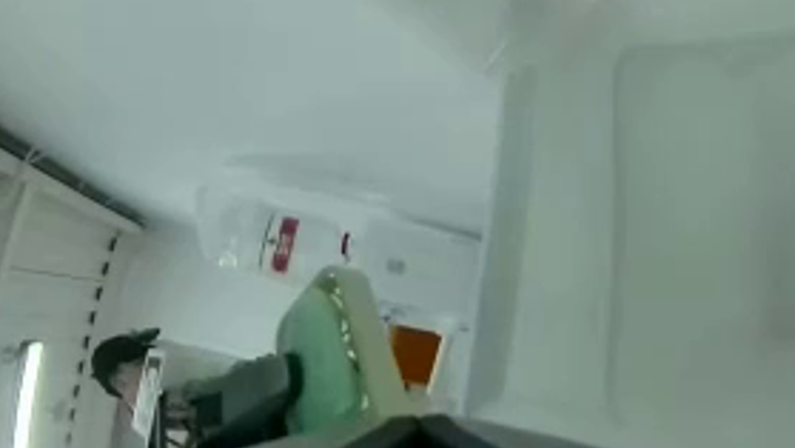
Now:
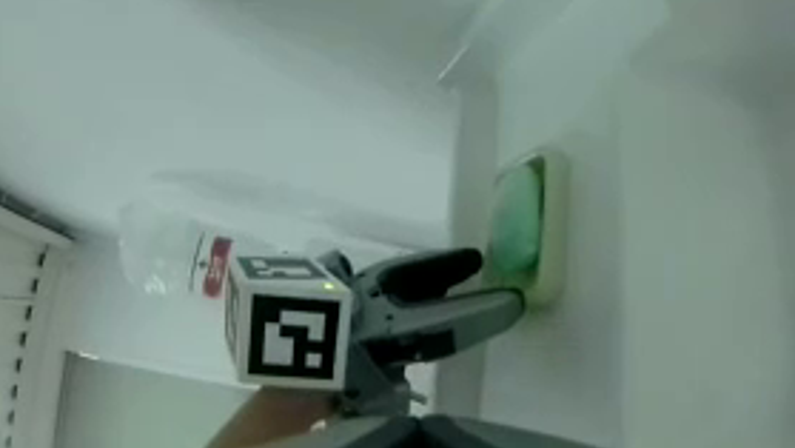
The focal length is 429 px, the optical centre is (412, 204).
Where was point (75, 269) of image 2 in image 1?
[145, 253]
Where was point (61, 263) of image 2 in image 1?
[131, 248]
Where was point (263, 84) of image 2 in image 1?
[335, 76]
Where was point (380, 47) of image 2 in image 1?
[435, 43]
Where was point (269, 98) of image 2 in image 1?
[339, 88]
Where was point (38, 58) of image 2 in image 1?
[135, 54]
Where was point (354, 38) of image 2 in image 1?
[413, 36]
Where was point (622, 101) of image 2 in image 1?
[621, 81]
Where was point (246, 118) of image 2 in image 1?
[318, 106]
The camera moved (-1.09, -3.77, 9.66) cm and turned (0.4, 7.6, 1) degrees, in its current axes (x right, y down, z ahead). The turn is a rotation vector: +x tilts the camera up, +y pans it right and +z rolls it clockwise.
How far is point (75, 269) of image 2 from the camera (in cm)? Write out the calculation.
In image 1: (145, 253)
Lens distortion: too large to triangulate
Depth by eye ~ 306.6 cm
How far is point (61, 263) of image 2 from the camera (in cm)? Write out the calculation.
In image 1: (131, 248)
Lens distortion: too large to triangulate
Depth by eye ~ 309.4 cm
